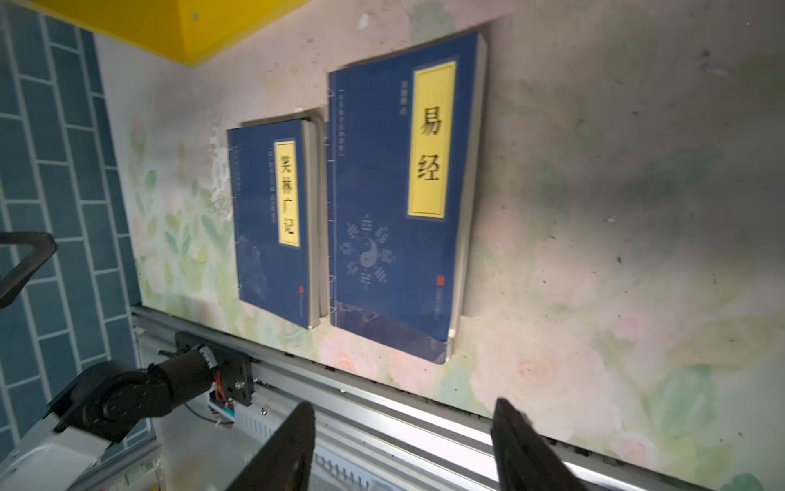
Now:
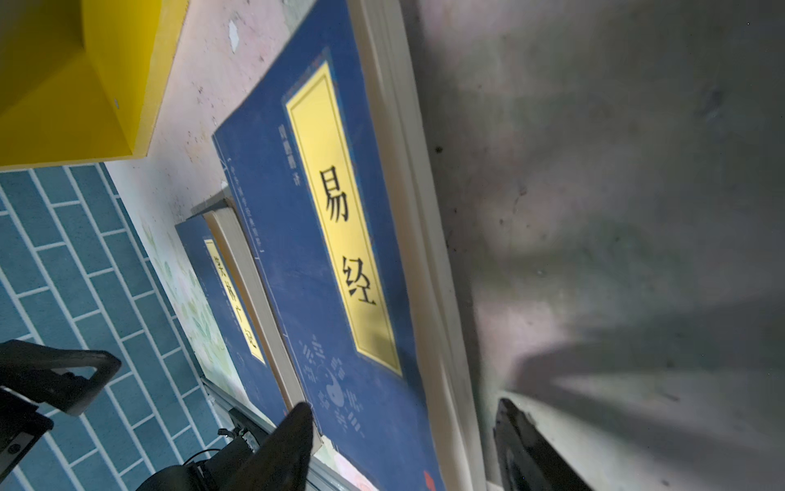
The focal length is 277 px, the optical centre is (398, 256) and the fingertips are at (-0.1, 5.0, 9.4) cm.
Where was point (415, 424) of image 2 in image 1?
[442, 246]
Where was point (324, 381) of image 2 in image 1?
[360, 250]
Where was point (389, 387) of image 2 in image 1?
[428, 231]
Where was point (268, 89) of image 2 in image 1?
[403, 60]
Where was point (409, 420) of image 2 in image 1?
[438, 246]
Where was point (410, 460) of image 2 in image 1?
[428, 275]
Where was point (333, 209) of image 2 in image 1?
[427, 128]
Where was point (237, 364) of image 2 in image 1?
[244, 260]
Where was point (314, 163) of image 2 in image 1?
[423, 104]
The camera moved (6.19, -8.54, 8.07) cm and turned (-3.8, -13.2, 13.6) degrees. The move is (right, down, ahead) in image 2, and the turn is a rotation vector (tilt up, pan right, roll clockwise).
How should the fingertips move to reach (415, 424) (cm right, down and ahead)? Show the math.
Same point in image 1: (442, 246)
Lens distortion: small
Corrected for the turn = (442, 246) rotated by (3.8, 13.2, -13.6) degrees = (505, 208)
Shift in y = 208 - 424 = -216 px
Pixels from centre = 208 - 256 = -48 px
Depth = (focal length × move down - pixels from centre × move ahead) / shift = (277 × (-8.54) - (-48) × 8.07) / (-216) = (-2365.58 - (-387.36)) / (-216) = -1978.22 / (-216) = 9.2 cm
Right of the camera ≈ 0.6 cm
Down from the camera ≈ 5.2 cm
From the fingertips = (right, down, depth) - fingertips = (0.6, 5.2, 9.2) - (-0.1, 5.0, 9.4) = (0.7, 0.2, -0.2) cm
If I closed now, would that point be between the fingertips? yes
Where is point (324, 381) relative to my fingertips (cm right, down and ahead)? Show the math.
Same point in image 1: (360, 250)
Lens distortion: small
Corrected for the turn = (360, 250) rotated by (3.8, 13.2, -13.6) degrees = (421, 233)
Shift in y = 233 - 381 = -148 px
Pixels from centre = 233 - 256 = -23 px
Depth = (focal length × move down - pixels from centre × move ahead) / shift = (277 × (-8.54) - (-23) × 8.07) / (-148) = (-2365.58 - (-185.61)) / (-148) = -2179.97 / (-148) = 14.7 cm
Right of the camera ≈ -3.9 cm
Down from the camera ≈ 6.2 cm
From the fingertips = (right, down, depth) - fingertips = (-3.9, 6.2, 14.7) - (-0.1, 5.0, 9.4) = (-3.8, 1.2, 5.3) cm
If I closed now, would that point be between the fingertips? no
